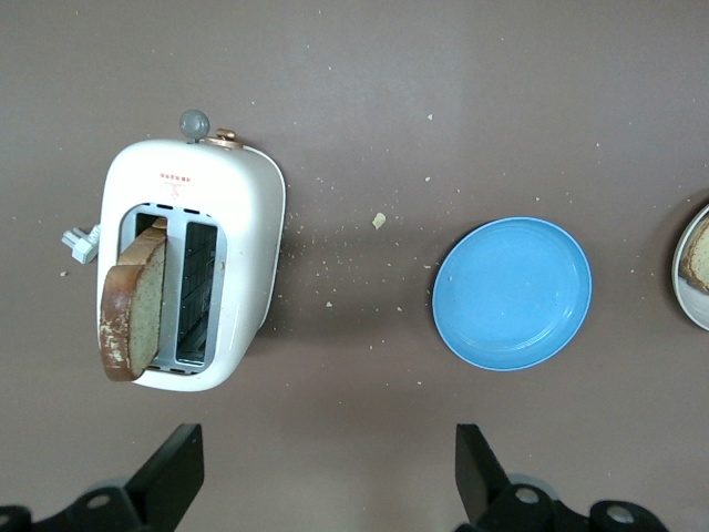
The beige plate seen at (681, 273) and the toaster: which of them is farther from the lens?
The beige plate.
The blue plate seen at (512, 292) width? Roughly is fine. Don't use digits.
Twenty centimetres.
